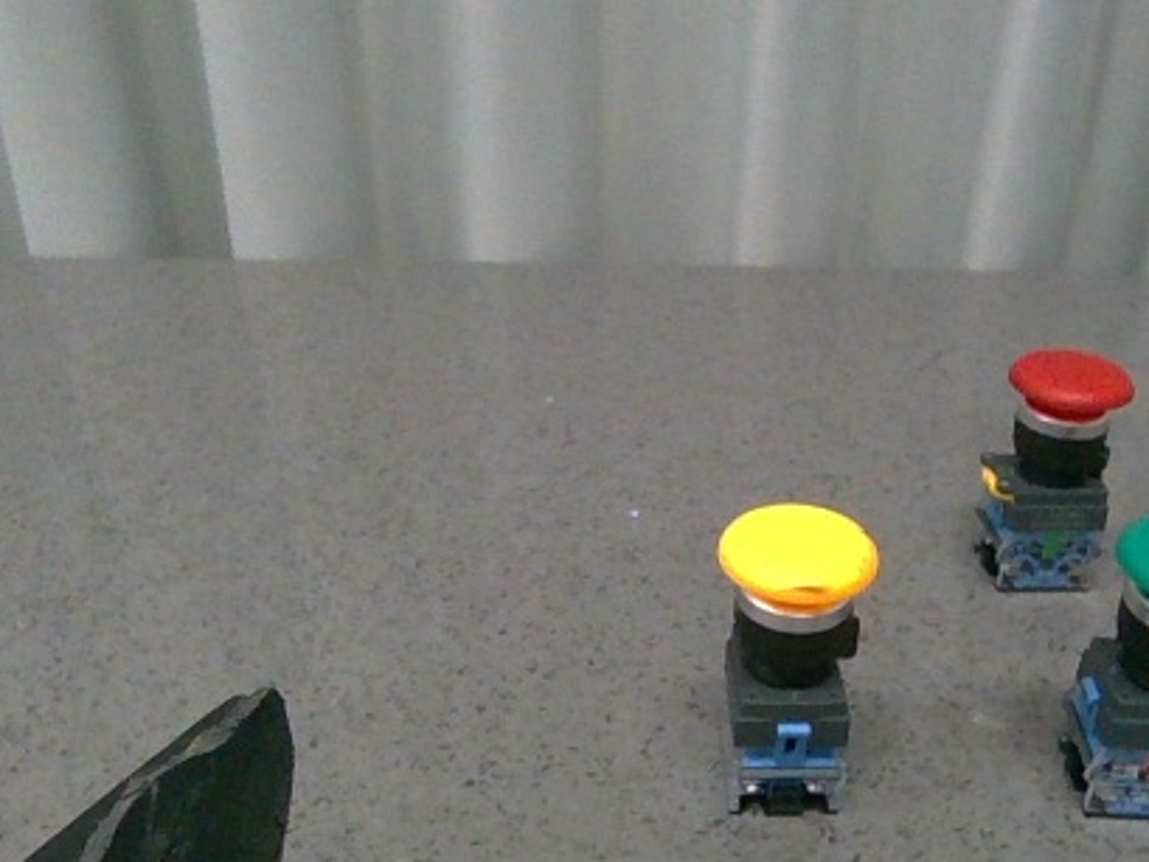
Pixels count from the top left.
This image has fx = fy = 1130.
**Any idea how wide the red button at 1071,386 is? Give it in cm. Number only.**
4

